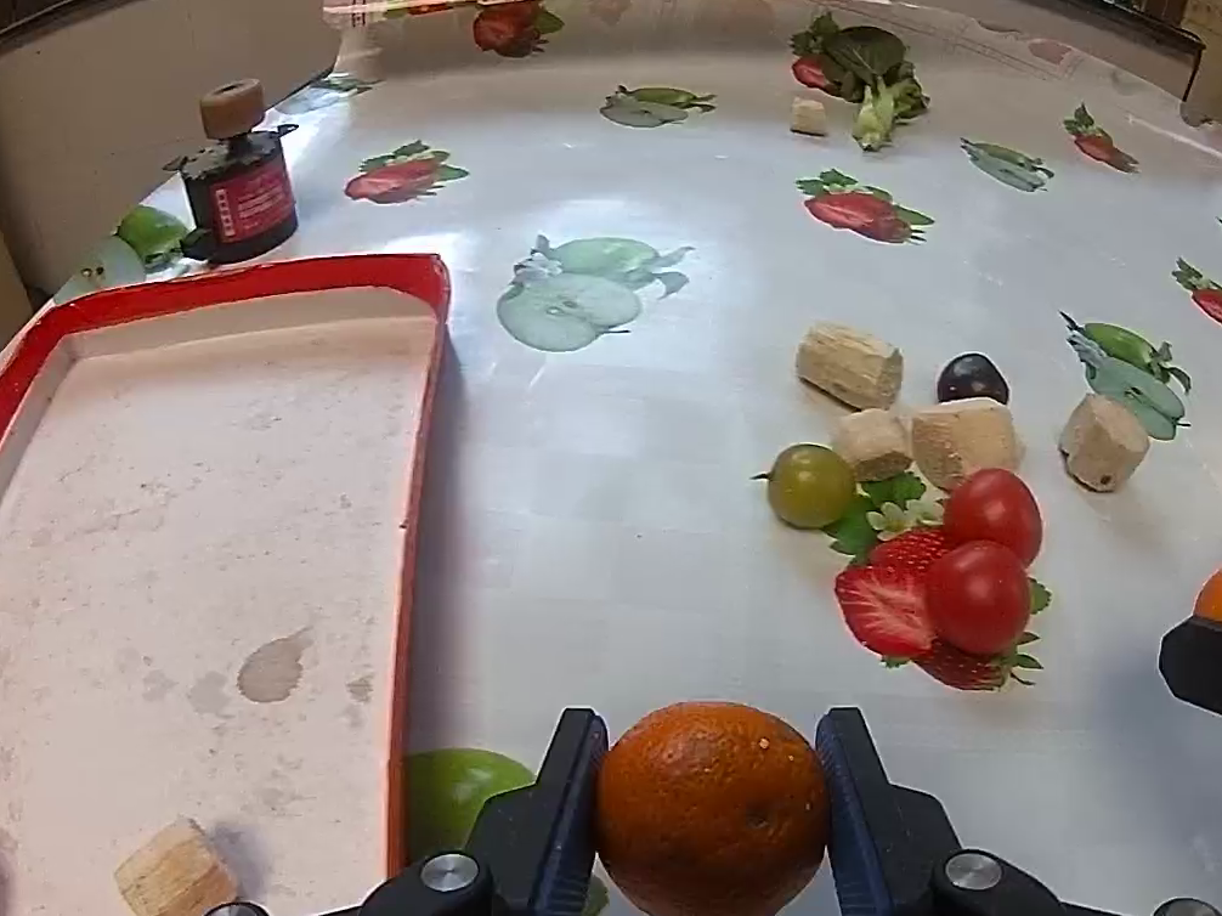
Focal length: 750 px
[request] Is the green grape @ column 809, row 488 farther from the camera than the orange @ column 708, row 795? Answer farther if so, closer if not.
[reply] Farther.
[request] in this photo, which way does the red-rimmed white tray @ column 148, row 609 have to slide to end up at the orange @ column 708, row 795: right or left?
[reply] Right.
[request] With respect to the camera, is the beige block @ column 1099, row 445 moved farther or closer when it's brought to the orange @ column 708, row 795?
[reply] Closer.
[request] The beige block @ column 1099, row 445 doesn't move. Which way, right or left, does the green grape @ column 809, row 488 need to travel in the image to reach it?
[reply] Right.
